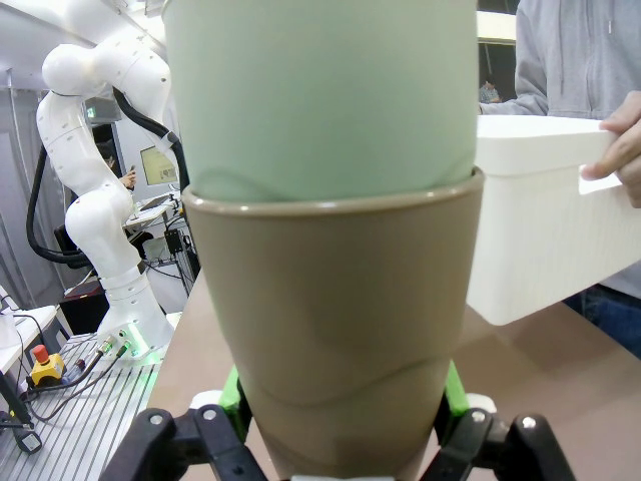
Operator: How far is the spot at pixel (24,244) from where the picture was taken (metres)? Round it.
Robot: 3.14 meters.
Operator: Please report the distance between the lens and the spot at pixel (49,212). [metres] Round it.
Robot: 3.55 meters.
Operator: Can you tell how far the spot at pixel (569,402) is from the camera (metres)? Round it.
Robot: 0.29 meters.
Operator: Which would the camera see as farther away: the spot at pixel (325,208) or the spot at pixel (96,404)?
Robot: The spot at pixel (96,404).
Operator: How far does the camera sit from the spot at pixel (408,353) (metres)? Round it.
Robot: 0.08 meters.
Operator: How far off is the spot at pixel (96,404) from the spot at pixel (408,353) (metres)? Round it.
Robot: 0.80 meters.
